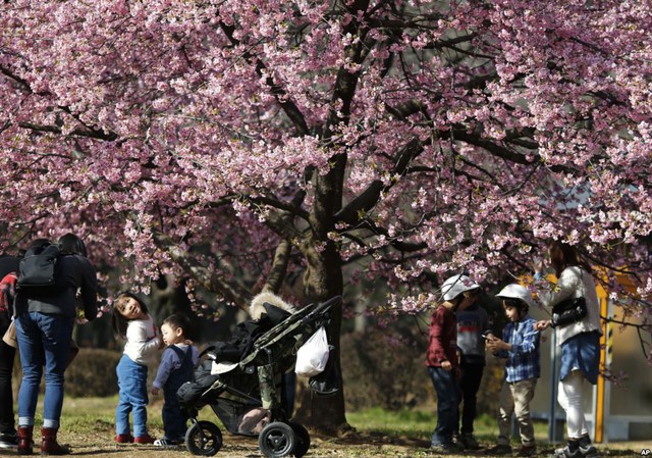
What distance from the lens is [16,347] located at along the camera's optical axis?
17.3 m

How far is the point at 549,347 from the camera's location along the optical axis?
103 ft

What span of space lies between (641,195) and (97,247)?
13.4 meters

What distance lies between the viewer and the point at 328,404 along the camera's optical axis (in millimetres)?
22969

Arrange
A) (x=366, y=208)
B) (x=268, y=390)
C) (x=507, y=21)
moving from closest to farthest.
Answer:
(x=268, y=390), (x=507, y=21), (x=366, y=208)

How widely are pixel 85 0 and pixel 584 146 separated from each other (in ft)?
15.3

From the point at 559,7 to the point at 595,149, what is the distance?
121 centimetres

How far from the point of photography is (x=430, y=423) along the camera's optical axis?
36.9 metres

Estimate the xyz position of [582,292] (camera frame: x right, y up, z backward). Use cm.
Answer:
(196, -48, -1725)

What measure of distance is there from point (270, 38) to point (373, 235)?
540cm

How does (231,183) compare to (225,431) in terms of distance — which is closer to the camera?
(231,183)

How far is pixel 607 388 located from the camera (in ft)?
93.4

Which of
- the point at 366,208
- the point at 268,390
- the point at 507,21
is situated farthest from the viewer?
the point at 366,208

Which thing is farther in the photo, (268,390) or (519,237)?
(519,237)

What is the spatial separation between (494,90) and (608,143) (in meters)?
1.60

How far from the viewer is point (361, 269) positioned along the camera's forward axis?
2955 centimetres

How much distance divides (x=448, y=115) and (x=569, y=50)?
44.8 inches

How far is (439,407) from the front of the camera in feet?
65.7

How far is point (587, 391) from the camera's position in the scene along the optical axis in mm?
29234

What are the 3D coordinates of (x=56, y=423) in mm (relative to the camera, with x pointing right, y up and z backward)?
(-1918, -1385, -16094)

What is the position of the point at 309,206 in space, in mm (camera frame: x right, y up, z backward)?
(-181, 242, -24391)

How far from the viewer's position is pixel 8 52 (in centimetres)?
2080

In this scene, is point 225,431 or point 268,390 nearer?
point 268,390
